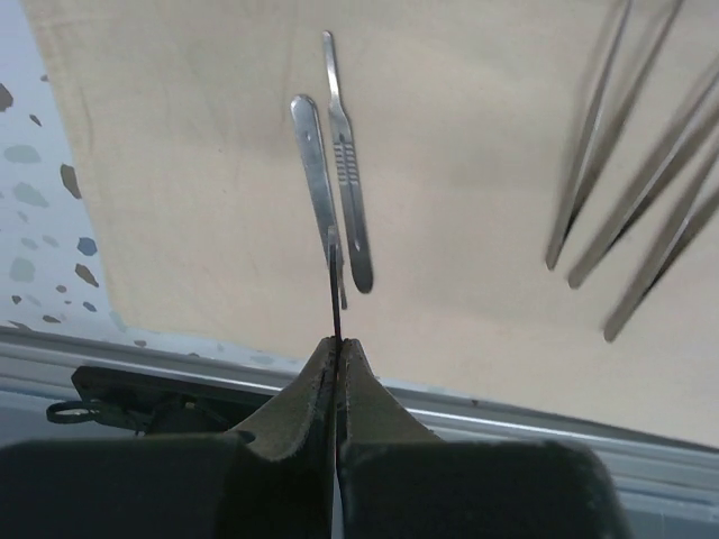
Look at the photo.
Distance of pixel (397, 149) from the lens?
20.1 centimetres
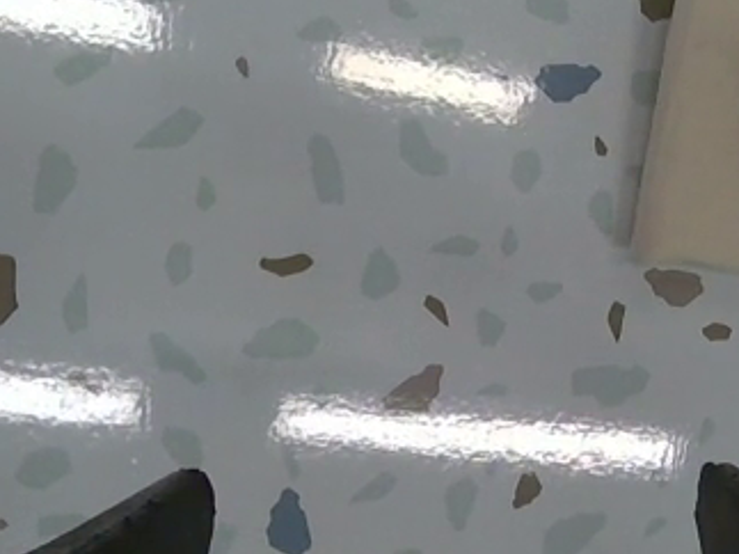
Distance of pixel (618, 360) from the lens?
27.2 centimetres
